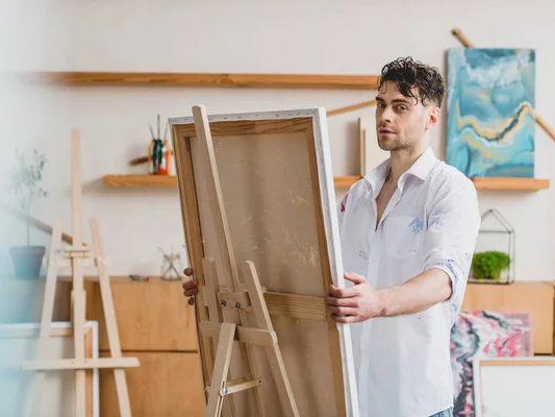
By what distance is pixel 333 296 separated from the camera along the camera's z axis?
1.67 meters

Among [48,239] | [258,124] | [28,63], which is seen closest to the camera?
[258,124]

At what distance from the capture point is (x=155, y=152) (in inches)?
151

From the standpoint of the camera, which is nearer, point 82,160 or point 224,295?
point 224,295

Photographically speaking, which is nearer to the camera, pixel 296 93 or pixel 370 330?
pixel 370 330

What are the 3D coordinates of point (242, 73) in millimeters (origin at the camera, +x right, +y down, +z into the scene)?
(-177, -672, 3905)

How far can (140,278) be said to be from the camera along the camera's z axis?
12.3 feet

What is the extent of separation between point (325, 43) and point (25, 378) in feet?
6.95

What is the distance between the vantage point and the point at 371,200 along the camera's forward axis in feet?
7.08

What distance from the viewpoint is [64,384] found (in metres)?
3.56

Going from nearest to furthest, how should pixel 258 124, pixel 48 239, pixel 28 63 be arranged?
pixel 258 124 < pixel 28 63 < pixel 48 239

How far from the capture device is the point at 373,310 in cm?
168

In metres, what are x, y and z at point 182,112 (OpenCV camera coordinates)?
(-0.47, -0.48, 3.92)

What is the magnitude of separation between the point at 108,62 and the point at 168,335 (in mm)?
1393

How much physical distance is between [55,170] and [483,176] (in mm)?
2101

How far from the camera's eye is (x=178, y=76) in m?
3.82

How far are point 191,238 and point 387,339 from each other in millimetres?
582

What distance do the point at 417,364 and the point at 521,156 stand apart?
2.14 meters

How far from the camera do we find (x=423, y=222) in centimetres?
199

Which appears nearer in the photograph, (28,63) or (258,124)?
(258,124)

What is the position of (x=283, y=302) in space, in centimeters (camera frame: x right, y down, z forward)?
(1, 22, 183)

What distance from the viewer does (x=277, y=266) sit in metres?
1.85

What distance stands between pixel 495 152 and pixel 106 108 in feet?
6.40
